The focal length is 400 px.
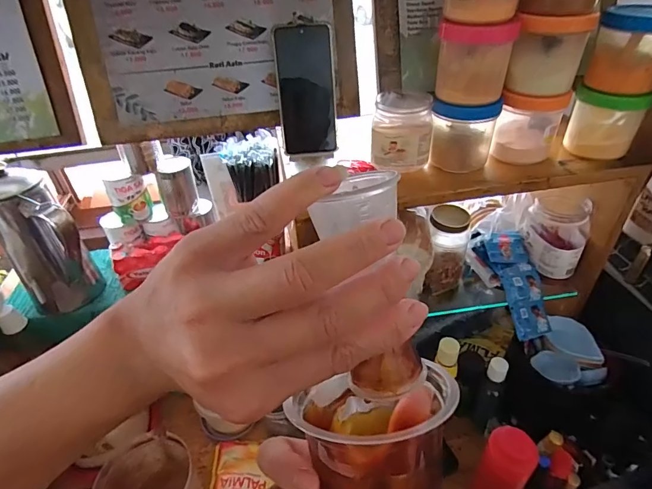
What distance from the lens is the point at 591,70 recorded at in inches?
20.74

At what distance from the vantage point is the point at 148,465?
0.686m

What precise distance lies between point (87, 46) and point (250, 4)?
209mm

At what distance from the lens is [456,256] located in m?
0.704

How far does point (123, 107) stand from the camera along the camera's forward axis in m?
0.520

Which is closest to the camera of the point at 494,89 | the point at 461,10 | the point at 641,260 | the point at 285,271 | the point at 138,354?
the point at 285,271

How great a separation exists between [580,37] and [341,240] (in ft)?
1.624

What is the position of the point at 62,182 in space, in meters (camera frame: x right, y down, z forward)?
(-1.556, -0.367, 2.372)

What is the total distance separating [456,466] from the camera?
0.696 m

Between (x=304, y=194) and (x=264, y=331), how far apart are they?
5.6cm

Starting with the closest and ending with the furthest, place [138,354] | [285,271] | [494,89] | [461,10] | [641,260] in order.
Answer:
1. [285,271]
2. [138,354]
3. [461,10]
4. [494,89]
5. [641,260]

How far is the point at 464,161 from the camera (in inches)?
21.97

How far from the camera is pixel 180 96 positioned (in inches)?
20.84

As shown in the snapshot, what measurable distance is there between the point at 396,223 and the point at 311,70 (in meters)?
0.409

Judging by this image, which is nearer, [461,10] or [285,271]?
[285,271]

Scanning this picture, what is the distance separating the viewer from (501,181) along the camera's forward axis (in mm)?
533

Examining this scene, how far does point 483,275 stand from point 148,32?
0.641 metres

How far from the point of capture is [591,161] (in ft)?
1.867

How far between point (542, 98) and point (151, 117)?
0.509m

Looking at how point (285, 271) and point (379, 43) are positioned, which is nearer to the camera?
point (285, 271)

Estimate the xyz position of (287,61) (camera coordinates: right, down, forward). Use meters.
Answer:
(-0.049, -0.232, 0.507)

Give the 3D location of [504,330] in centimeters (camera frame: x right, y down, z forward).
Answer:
(37.1, 17.9, 83.3)
